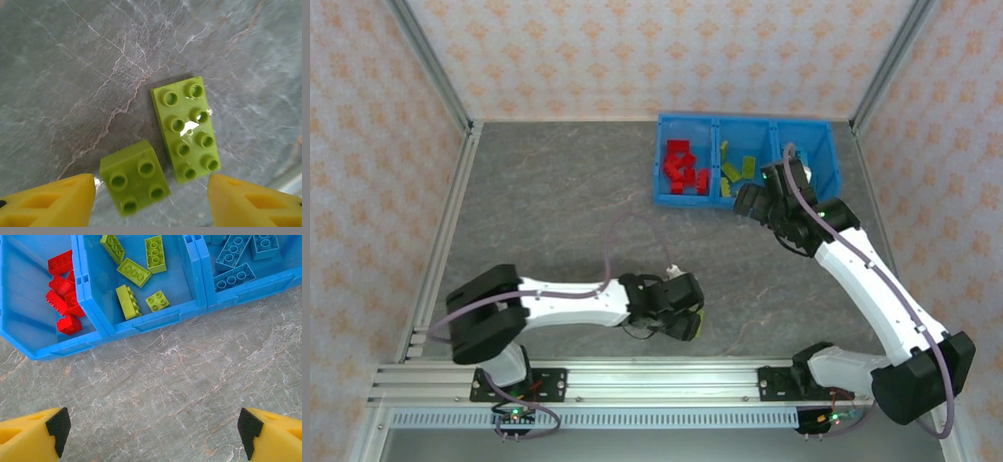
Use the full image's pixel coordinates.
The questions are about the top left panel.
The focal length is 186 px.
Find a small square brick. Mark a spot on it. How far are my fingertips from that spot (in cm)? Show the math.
Where the fingertips would meet: at (151, 182), depth ≈ 9.4 cm
Small square brick: at (134, 179), depth ≈ 9.9 cm
Forward = object depth − fingertip depth = 9.9 − 9.4 = 0.5 cm
Right of the fingertips ≈ -0.9 cm
Down from the fingertips ≈ 0.0 cm
Straight-line distance = √(forward² + right² + down²) = √(0.5² + (-0.9)² + 0.0²) = 1.0 cm
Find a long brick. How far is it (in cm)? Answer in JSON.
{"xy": [186, 128], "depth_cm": 11.3}
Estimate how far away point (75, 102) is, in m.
0.108
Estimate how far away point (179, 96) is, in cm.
11.0
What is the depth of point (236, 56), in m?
0.126
